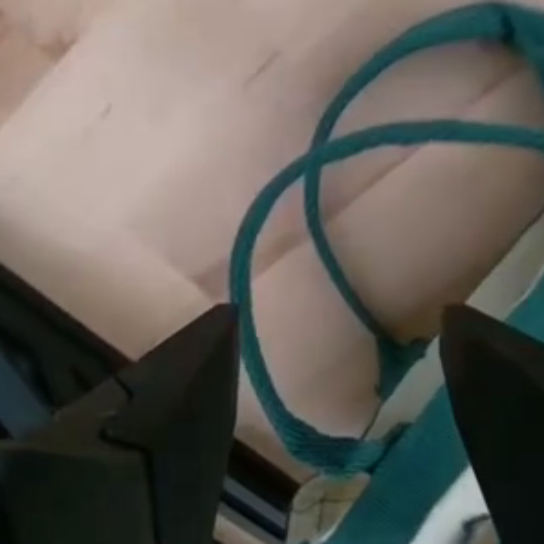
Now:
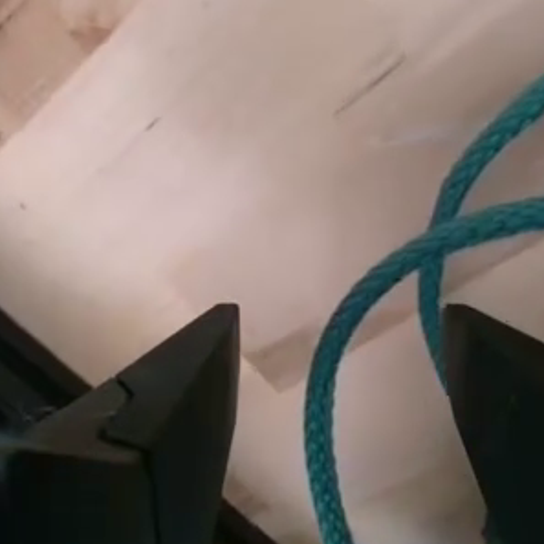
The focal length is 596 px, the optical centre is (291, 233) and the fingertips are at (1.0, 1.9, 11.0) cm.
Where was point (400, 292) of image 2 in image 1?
[291, 219]
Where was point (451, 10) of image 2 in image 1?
[307, 17]
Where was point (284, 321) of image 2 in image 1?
[214, 250]
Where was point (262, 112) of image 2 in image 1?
[184, 96]
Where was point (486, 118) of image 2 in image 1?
[338, 87]
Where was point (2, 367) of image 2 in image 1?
[8, 302]
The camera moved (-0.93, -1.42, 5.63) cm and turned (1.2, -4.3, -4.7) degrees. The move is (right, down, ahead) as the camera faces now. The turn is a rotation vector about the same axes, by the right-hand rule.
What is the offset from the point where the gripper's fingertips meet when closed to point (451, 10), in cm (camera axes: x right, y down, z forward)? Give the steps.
In image 1: (307, 17)
Lens distortion: small
With the camera's turn undone = (307, 17) rotated by (-1.2, 4.3, 4.7) degrees = (369, 34)
Disparity in x = 369 - 451 = -82 px
Pixels from centre = 369 - 291 = 78 px
Depth = (focal length * move right - pixels from centre * move ahead) / disparity = (596 * (-0.93) - 78 * 5.63) / (-82) = (-554.28 - 439.14) / (-82) = -993.42 / (-82) = 12.1 cm
Right of the camera = (x - centre x) * depth / focal length = (451 - 291) * 12.1 / 596 = 3.2 cm
Down from the camera = (y - centre y) * depth / focal length = (10 - 233) * 12.1 / 596 = -4.5 cm
Offset = (right, down, depth) - fingertips = (3.2, -4.5, 12.1) - (1.0, 1.9, 11.0) = (2.2, -6.4, 1.1) cm
Would closing now pinch that exact spot? no
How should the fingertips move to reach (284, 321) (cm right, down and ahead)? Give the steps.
In image 1: (214, 250)
Lens distortion: small
With the camera's turn undone = (214, 250) rotated by (-1.2, 4.3, 4.7) degrees = (257, 258)
Disparity in y = 258 - 321 = -63 px
Pixels from centre = 258 - 233 = 25 px
Depth = (focal length * move down - pixels from centre * move ahead) / disparity = (596 * (-1.42) - 25 * 5.63) / (-63) = (-846.32 - 140.75) / (-63) = -987.07 / (-63) = 15.7 cm
Right of the camera = (x - centre x) * depth / focal length = (284 - 291) * 15.7 / 596 = -0.2 cm
Down from the camera = (y - centre y) * depth / focal length = (321 - 233) * 15.7 / 596 = 2.3 cm
Offset = (right, down, depth) - fingertips = (-0.2, 2.3, 15.7) - (1.0, 1.9, 11.0) = (-1.2, 0.4, 4.7) cm
Would closing now pinch that exact spot? no
